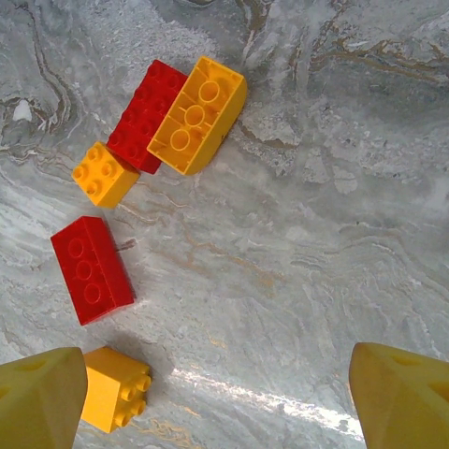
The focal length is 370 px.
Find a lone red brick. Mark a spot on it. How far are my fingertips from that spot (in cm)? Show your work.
Where the fingertips would meet: pixel (218, 363), depth ≈ 9.3 cm
Lone red brick: pixel (92, 269), depth ≈ 23.3 cm
Ahead = object depth - fingertip depth = 23.3 - 9.3 = 14.0 cm
Right of the fingertips ≈ -7.9 cm
Down from the fingertips ≈ -0.7 cm
Straight-line distance = √(ahead² + right² + down²) = √(14.0² + (-7.9)² + (-0.7)²) = 16.1 cm
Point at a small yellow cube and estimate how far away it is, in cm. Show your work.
Location: (115, 388)
Edge pixels: (114, 429), (118, 352)
Size in the image = √((118 - 114)² + (429 - 352)²) = 77 px
Real size ≈ 4.6 cm
Distance = focal length · real size / size in the image = 370 · 4.6 / 77 = 22.1 cm
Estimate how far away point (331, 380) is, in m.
0.194
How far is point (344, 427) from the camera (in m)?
0.190
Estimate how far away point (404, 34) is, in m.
0.191
